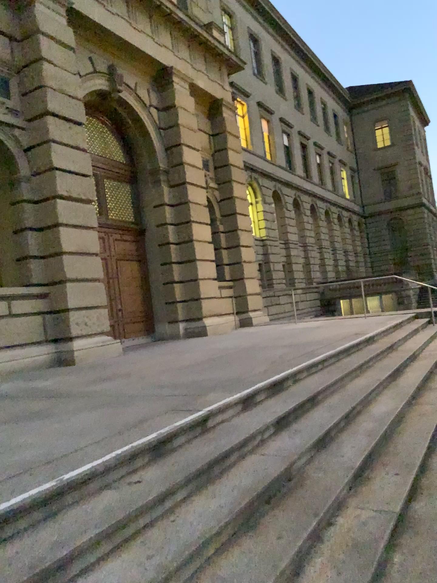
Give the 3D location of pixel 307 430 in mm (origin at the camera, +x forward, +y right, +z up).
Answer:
(3689, 683, -1105)

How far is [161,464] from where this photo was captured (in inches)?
108

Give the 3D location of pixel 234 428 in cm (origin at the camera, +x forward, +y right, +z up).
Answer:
(342, 12, -101)

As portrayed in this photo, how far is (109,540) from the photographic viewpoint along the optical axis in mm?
2115

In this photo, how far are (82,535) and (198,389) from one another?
7.51 ft

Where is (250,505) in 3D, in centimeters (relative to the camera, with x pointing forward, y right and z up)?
(268, 18, -122)

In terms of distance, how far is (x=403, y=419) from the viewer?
4.64m

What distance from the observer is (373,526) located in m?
2.66

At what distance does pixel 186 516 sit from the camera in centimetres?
236

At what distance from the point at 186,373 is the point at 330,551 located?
2706 mm

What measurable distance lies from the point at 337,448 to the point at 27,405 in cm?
270

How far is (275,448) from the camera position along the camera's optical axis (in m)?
3.29

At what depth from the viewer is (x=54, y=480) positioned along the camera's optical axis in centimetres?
231

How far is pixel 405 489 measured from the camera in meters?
3.21

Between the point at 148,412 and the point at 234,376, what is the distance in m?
1.23

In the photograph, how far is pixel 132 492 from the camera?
2432 mm
